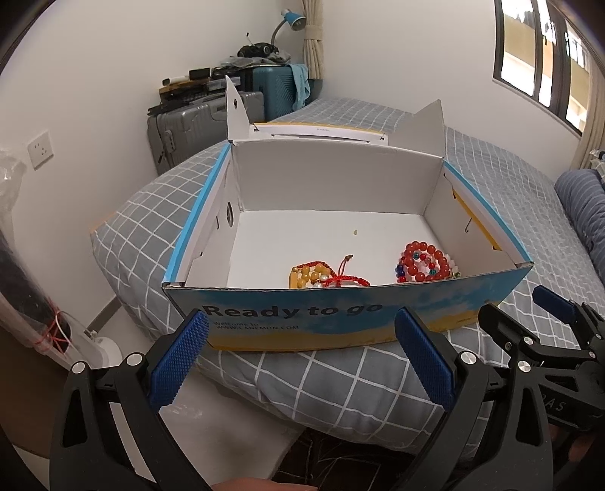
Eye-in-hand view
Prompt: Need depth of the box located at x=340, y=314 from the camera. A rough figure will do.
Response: Approximately 16 centimetres

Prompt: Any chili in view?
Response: No

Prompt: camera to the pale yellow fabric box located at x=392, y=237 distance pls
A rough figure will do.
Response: Not in the image

